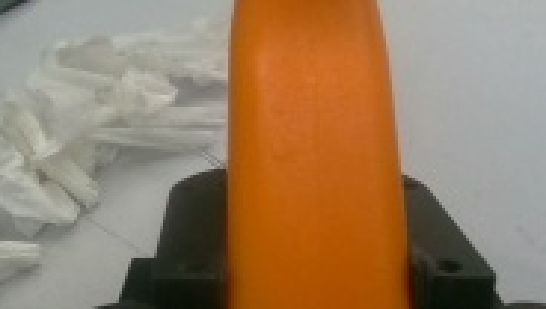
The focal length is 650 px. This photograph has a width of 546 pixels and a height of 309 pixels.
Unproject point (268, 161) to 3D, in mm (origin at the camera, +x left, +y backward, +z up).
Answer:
(1, -84, -1)

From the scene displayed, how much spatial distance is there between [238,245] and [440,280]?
0.02 meters

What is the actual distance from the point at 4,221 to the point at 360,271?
0.22 m

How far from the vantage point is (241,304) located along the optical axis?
77mm

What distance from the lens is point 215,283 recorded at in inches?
2.97

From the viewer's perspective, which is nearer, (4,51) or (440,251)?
(440,251)

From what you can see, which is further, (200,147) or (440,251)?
(200,147)

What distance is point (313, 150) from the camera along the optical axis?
0.277ft

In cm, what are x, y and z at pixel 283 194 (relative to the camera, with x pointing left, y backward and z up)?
(-0.1, -8.2, -0.5)

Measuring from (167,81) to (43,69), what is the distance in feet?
0.19

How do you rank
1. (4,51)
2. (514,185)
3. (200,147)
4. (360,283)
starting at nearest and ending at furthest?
(360,283) < (514,185) < (200,147) < (4,51)

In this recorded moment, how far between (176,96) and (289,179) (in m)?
0.24

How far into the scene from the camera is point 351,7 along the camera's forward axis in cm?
9.4

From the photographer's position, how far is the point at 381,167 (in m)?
0.08

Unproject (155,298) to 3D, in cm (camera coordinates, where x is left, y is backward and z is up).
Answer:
(1.4, -7.6, -1.7)

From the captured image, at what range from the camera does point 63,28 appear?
38.4 centimetres

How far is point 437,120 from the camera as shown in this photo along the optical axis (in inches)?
11.46

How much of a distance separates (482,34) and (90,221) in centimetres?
21.8

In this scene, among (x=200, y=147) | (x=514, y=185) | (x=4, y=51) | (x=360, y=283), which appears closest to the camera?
(x=360, y=283)

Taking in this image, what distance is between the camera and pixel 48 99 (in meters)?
0.25

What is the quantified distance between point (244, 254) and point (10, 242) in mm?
186

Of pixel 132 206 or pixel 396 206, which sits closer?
pixel 396 206

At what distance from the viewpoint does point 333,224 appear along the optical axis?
0.262ft
